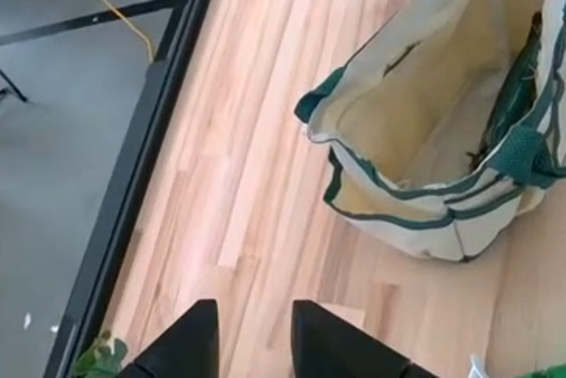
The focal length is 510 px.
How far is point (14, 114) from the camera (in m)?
2.631
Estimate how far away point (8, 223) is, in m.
2.321
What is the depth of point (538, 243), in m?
0.368
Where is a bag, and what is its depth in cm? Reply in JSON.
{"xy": [447, 112], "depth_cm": 43.1}
